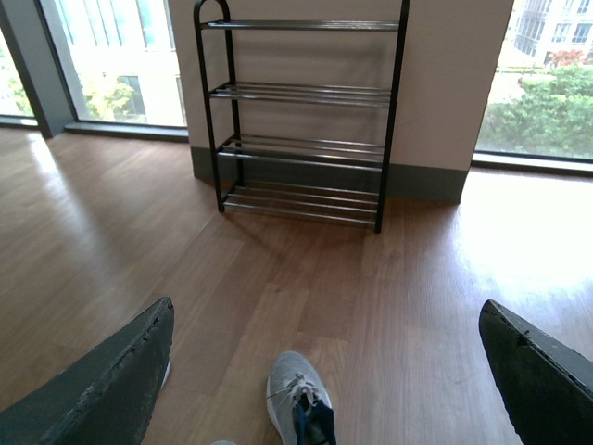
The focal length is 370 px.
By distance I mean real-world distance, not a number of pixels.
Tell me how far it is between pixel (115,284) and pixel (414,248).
Approx. 76.8 cm.
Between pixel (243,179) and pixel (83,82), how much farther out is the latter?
Approx. 45.3 cm.
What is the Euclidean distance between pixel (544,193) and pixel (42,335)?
Approx. 154.5 cm.
